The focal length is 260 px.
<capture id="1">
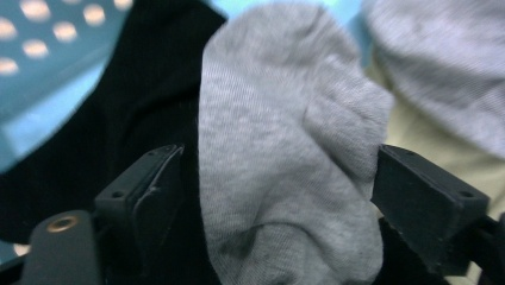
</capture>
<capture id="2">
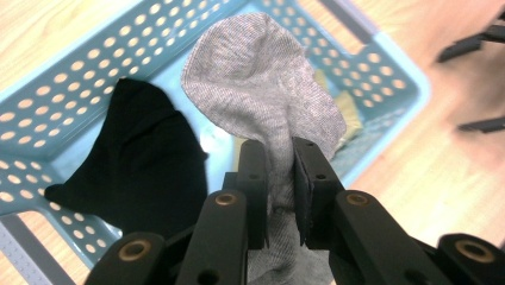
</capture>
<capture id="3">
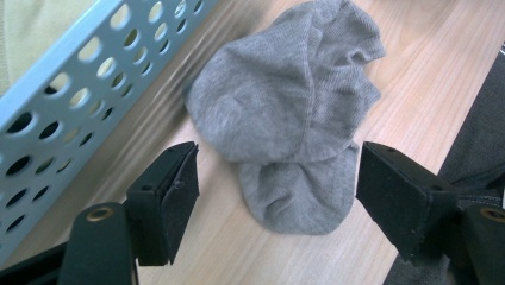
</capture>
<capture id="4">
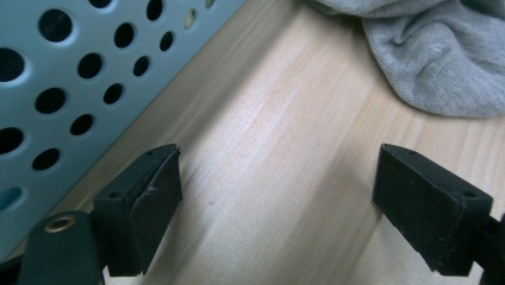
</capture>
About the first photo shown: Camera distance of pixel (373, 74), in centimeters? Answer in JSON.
{"answer_cm": 11.8}
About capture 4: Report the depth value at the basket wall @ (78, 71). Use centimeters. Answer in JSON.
{"answer_cm": 7.9}
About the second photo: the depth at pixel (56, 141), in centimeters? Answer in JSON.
{"answer_cm": 24.1}
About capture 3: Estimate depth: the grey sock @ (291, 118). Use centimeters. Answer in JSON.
{"answer_cm": 13.8}
